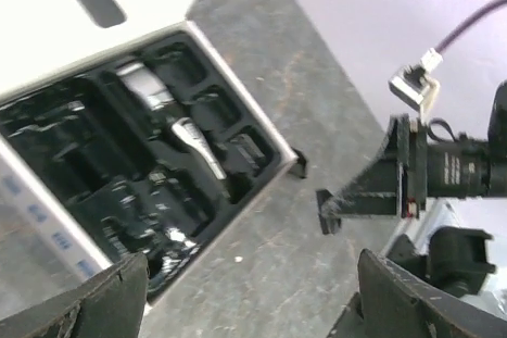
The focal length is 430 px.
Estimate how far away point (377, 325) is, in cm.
12.4
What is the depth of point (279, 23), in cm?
72.0
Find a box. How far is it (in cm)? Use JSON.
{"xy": [37, 29], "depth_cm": 36.1}
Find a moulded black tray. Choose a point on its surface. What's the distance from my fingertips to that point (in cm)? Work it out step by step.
Where the fingertips would meet: at (252, 259), depth ≈ 14.9 cm
Moulded black tray: at (136, 190), depth ≈ 37.9 cm
Forward = object depth - fingertip depth = 37.9 - 14.9 = 23.0 cm
Right of the fingertips ≈ -10.6 cm
Down from the fingertips ≈ -3.2 cm
Distance = sqrt(forward^2 + right^2 + down^2) = sqrt(23.0^2 + (-10.6)^2 + (-3.2)^2) = 25.5 cm
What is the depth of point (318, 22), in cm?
80.0
